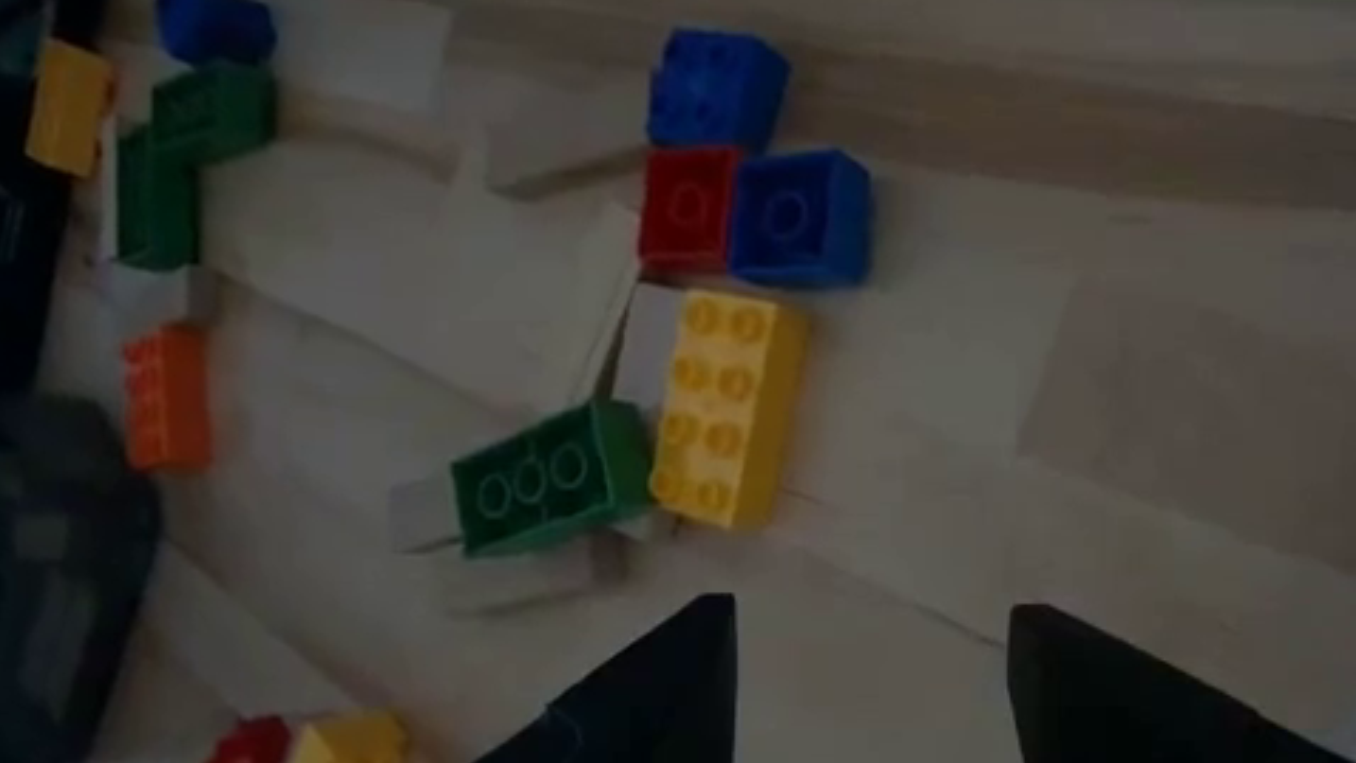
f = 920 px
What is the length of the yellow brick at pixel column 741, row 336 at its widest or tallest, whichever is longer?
Around 0.062 meters.
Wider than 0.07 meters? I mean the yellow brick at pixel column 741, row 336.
No.
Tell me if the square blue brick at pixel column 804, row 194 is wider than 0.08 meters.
No.
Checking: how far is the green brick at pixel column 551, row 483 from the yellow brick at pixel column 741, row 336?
Around 0.074 meters.
